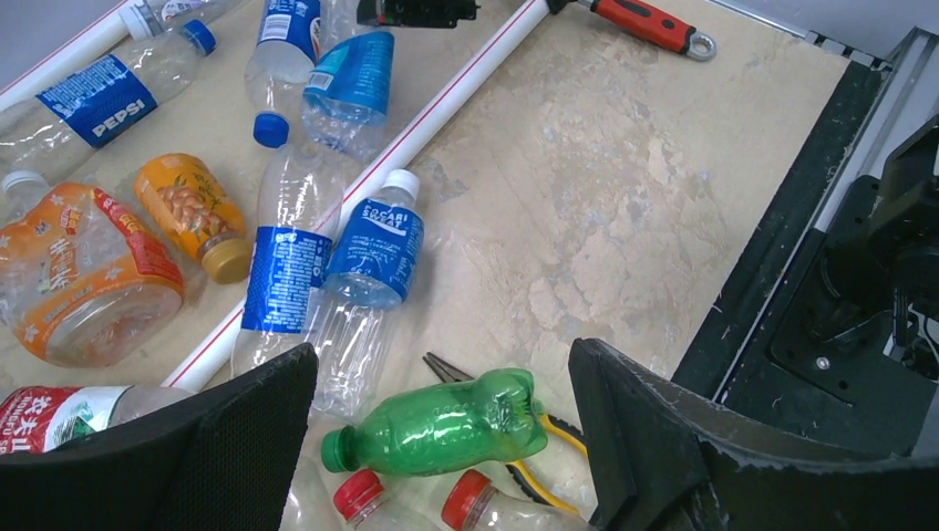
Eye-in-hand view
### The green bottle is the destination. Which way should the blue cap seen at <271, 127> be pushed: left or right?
Right.

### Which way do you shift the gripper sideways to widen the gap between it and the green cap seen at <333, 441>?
Right.

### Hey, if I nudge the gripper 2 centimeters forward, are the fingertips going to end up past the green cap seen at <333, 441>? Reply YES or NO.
NO.

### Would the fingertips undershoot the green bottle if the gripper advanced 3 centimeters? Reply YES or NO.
YES.

